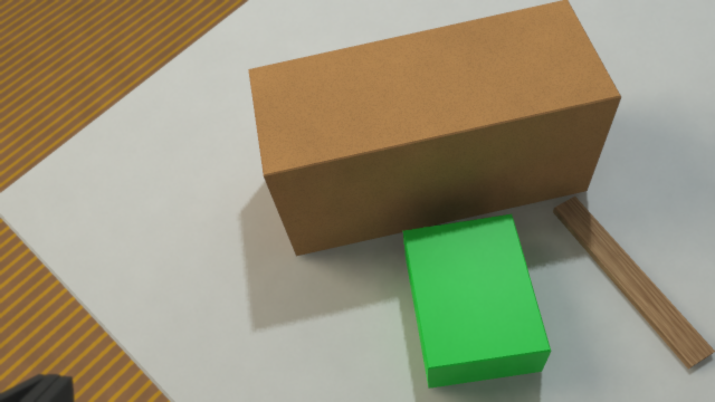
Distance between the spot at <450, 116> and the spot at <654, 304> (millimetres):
163 mm
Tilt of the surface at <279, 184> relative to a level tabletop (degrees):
90°
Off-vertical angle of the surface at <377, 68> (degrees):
90°
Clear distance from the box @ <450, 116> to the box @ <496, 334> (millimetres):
18 mm
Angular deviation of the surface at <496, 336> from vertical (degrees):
90°
